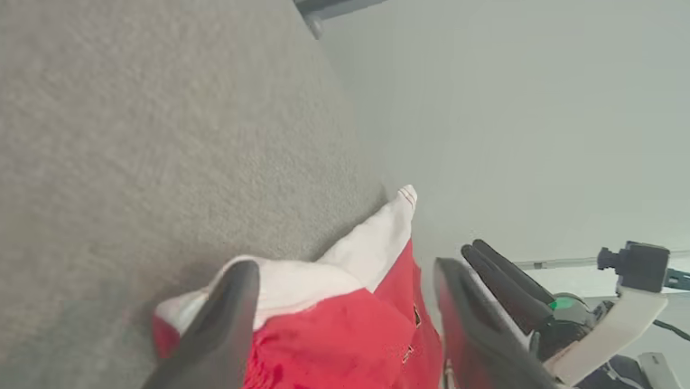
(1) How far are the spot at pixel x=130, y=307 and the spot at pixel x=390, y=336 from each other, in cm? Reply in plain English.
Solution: Estimated: 11.9 centimetres.
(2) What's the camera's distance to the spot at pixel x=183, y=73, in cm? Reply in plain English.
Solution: Approximately 16.9 centimetres.
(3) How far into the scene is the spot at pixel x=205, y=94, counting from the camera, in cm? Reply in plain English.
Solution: It's 17.8 centimetres away.
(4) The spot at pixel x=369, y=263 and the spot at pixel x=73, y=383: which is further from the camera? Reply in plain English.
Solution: I'd go with the spot at pixel x=369, y=263.
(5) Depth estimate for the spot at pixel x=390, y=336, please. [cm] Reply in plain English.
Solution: 20.4 centimetres or so.
